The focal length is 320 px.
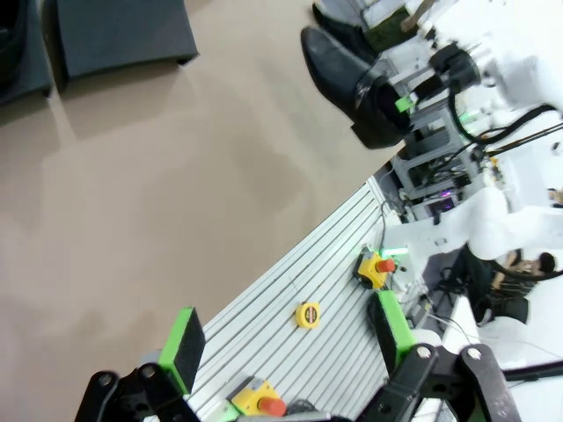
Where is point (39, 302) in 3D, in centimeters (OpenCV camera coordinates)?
(-28.1, 10.0, 28.2)

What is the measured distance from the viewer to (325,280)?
789mm

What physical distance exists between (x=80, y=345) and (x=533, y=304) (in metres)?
3.306

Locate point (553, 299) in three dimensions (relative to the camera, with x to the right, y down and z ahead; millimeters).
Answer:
(2481, 766, 2116)

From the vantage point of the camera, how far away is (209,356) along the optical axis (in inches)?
21.43

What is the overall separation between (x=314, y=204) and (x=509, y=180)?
335.7cm

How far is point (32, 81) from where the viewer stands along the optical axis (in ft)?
0.874

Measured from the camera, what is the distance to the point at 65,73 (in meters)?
0.314

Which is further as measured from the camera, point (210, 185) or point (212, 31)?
point (212, 31)

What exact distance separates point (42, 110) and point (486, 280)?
3176 mm

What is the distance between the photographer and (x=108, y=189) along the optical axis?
37.5cm

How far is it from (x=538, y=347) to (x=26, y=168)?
315.6 cm

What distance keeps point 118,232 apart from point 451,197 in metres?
2.814

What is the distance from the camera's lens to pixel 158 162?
433 millimetres

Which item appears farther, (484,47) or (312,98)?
(312,98)

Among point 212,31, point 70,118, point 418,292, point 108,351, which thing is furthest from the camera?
point 418,292

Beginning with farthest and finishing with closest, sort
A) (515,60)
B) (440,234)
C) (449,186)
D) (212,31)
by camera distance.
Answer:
(449,186) → (440,234) → (212,31) → (515,60)

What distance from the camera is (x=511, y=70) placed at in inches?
17.84

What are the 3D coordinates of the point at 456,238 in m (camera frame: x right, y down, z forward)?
(0.478, 0.063, 0.802)

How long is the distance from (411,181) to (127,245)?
2.687 meters

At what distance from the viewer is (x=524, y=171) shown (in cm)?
284.1

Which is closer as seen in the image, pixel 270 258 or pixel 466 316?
pixel 270 258

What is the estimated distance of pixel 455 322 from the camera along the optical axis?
1.021 m
